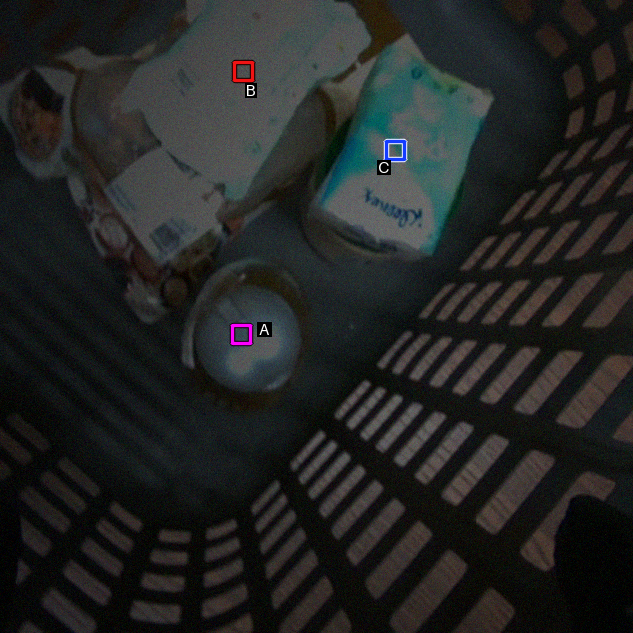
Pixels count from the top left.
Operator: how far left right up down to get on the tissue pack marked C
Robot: Right: 5 centimetres, then up: 3 centimetres
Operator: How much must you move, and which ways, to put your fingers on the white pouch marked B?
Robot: Left: 2 centimetres, then up: 6 centimetres, then forward: 24 centimetres
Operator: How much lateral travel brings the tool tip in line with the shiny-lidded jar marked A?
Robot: Left: 1 centimetre
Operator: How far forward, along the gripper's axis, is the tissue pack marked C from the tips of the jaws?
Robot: About 16 centimetres
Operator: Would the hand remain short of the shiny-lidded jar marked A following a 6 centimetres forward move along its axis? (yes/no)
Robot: Yes
